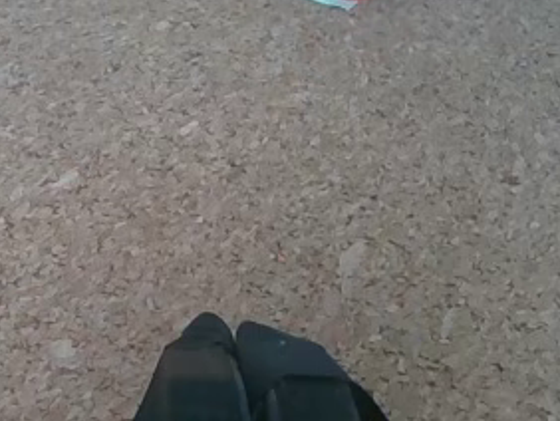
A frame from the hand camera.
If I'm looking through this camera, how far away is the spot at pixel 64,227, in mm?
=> 123 millimeters
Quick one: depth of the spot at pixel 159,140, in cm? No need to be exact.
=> 14 centimeters
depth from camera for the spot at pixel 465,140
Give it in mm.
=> 149 millimeters
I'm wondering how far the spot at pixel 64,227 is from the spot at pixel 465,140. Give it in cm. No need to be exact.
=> 7 centimeters
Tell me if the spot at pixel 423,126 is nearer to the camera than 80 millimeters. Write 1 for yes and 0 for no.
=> 0
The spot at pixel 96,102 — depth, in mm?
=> 147 millimeters
